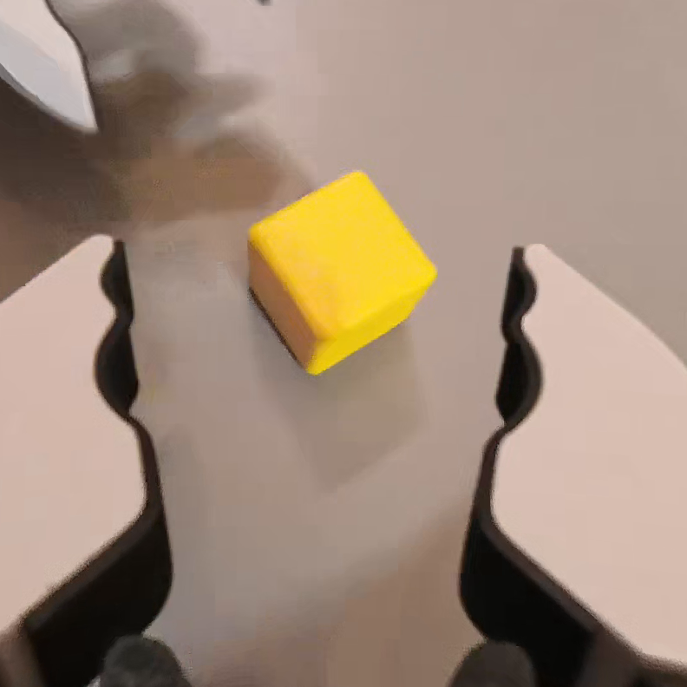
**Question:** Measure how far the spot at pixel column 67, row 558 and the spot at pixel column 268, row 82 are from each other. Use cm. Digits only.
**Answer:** 22.7

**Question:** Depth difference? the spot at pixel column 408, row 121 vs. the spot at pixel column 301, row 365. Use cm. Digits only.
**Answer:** 4.0

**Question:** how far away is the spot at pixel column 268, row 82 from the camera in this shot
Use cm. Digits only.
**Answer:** 26.1

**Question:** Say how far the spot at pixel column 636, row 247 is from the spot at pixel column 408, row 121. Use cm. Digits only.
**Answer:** 9.8

